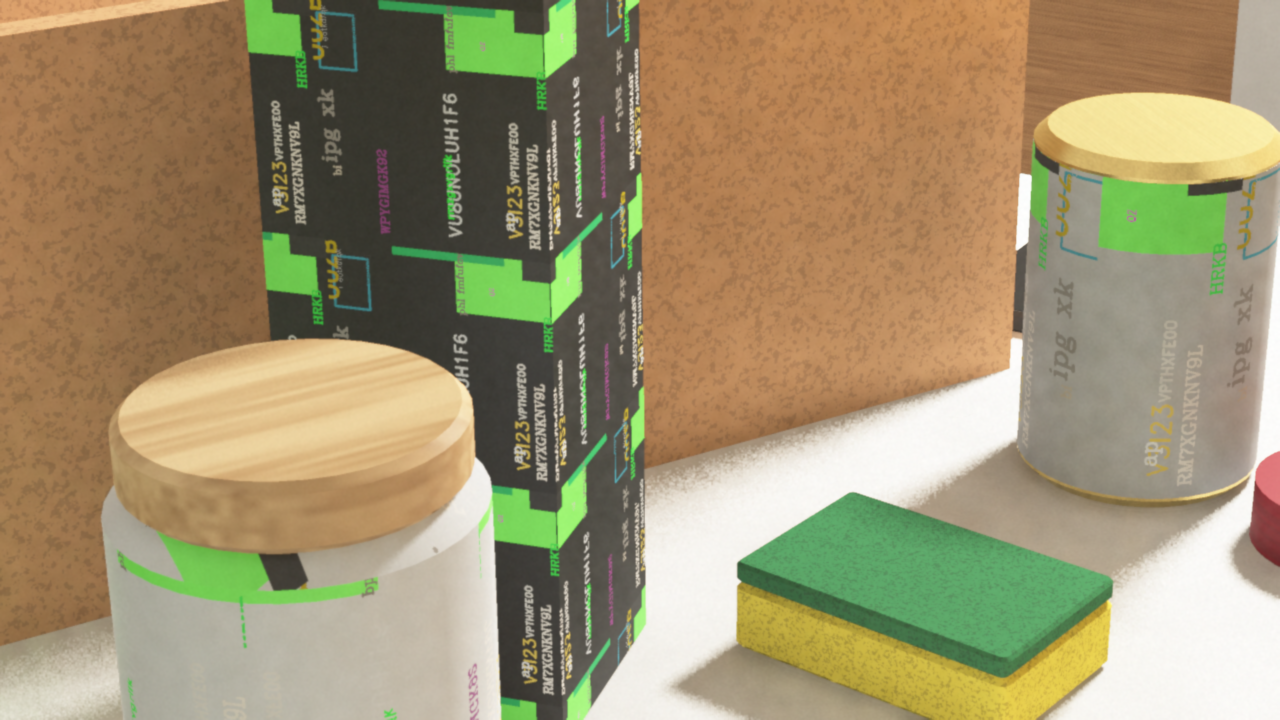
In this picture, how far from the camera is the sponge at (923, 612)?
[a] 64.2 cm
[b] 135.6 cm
a

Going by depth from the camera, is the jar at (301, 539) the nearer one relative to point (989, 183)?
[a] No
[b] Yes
b

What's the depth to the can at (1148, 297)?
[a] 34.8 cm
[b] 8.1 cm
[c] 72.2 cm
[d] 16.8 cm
c

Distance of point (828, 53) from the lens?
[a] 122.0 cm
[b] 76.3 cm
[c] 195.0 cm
b

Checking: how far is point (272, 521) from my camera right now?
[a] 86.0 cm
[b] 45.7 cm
b

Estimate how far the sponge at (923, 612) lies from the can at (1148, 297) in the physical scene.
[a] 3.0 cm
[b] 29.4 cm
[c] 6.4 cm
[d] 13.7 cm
d

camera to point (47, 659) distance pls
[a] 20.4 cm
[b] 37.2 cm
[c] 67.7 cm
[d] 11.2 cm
c

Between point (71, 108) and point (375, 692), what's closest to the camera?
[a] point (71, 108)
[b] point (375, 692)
b

